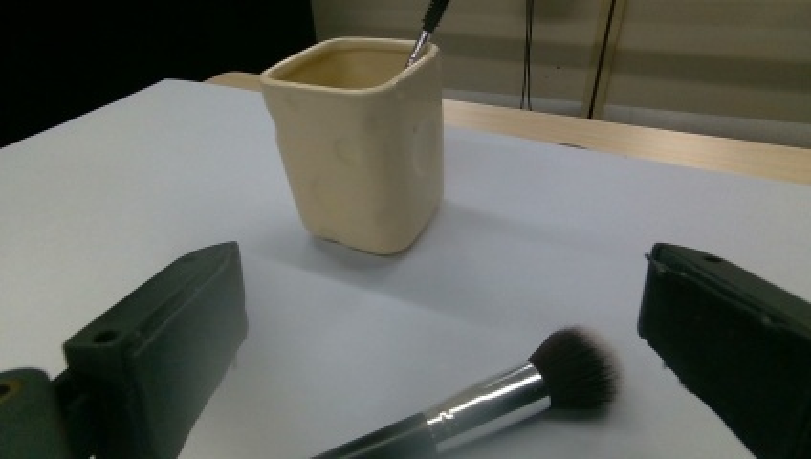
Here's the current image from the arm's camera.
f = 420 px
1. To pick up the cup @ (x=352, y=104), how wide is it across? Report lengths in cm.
9.5
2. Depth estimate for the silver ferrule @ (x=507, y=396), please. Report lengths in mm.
168
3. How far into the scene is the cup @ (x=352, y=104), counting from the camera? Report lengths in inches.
7.6
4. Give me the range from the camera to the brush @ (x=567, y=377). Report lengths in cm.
17.0
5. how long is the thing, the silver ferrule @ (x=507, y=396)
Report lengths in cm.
5.0
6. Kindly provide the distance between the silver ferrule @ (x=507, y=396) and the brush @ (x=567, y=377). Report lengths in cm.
2.6
